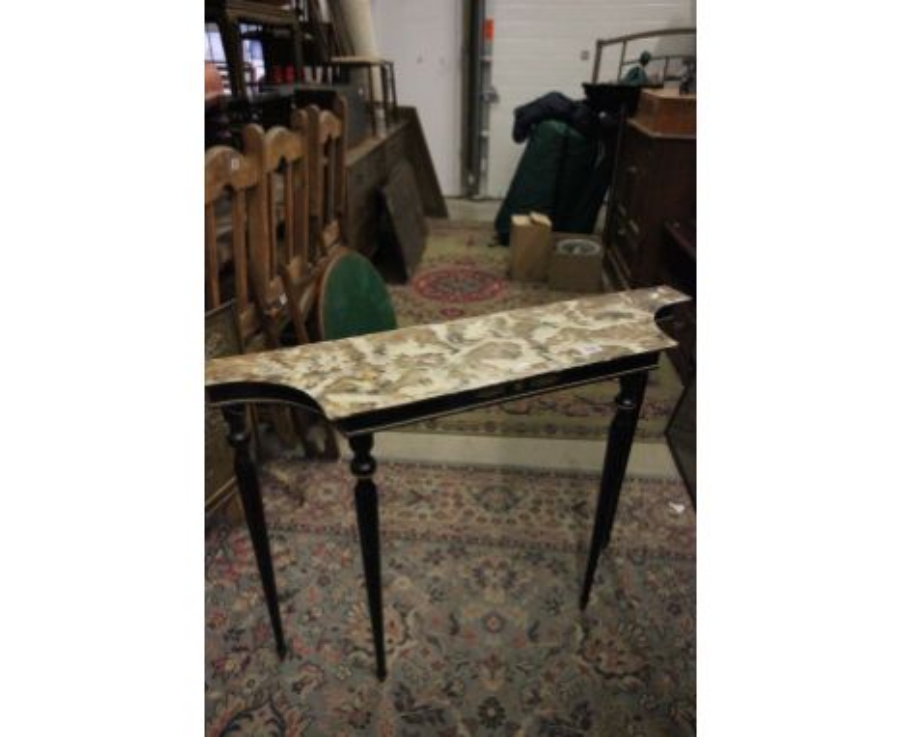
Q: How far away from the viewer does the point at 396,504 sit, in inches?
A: 71.4
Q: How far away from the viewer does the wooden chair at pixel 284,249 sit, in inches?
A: 76.9
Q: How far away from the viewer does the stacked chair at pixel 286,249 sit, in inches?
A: 75.6
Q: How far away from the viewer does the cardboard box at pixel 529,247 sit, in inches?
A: 128.7
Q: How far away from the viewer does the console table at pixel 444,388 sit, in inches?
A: 41.7
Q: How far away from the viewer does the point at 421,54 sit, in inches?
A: 174.7
